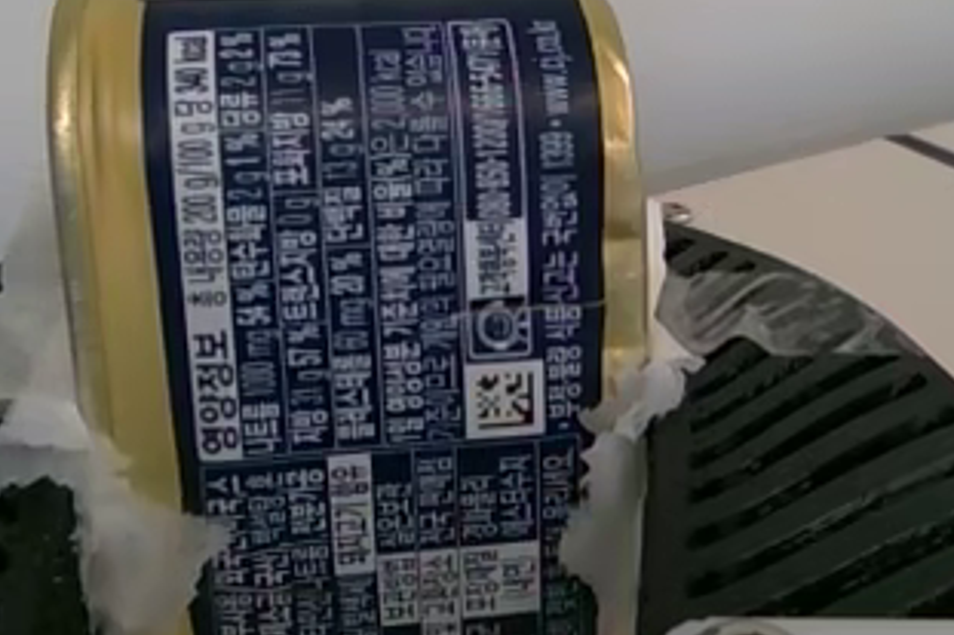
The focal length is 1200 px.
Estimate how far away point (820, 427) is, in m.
0.096
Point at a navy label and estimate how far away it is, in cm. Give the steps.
Pixel: (378, 161)
Opposite edges: (179, 450), (584, 436)
Span in pixels = √((584 − 179)² + (450 − 436)²) = 405 px
Real span ≈ 3.4 cm
Depth = focal length × real span ÷ span in pixels = 1200 × 3.4 ÷ 405 = 10.1 cm
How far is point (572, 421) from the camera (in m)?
0.102
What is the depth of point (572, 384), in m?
0.101
